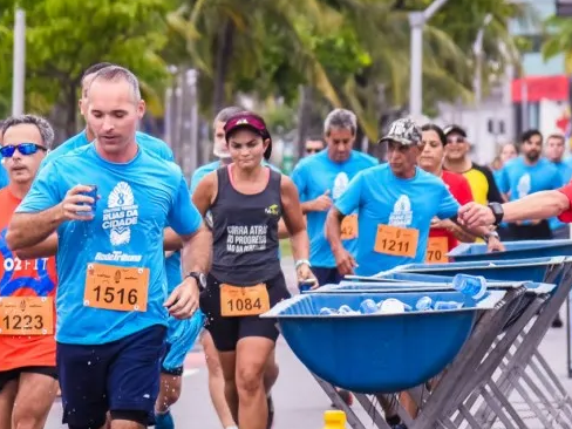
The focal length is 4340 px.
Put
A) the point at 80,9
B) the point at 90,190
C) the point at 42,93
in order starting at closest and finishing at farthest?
the point at 90,190 < the point at 80,9 < the point at 42,93

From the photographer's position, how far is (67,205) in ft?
51.0

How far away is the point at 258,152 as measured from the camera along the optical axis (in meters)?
23.0

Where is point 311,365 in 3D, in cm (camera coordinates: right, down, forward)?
(9, 51, 1468)

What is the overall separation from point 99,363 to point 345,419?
343cm

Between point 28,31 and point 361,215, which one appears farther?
point 28,31

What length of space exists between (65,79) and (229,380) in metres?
52.0

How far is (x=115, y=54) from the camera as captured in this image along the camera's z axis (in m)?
65.3

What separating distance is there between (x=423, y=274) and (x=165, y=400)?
205 centimetres

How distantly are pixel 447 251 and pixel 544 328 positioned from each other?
7005 mm

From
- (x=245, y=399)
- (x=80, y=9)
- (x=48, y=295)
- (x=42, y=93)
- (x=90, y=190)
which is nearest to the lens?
(x=90, y=190)

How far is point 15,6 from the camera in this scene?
49.1 meters

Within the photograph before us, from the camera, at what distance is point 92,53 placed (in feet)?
219

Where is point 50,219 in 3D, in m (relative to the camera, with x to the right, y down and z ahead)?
(-0.86, 0.02, 15.83)

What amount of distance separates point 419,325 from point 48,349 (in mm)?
4326

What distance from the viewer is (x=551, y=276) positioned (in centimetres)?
2161

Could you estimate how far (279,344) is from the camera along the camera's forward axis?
4322 cm

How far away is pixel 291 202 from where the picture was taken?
23135 mm

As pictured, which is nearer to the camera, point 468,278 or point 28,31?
point 468,278

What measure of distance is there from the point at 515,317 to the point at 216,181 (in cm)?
566

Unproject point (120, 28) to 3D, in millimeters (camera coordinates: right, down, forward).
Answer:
(-2445, -2740, 63929)

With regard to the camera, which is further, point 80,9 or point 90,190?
point 80,9

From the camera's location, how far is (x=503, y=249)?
79.9 feet
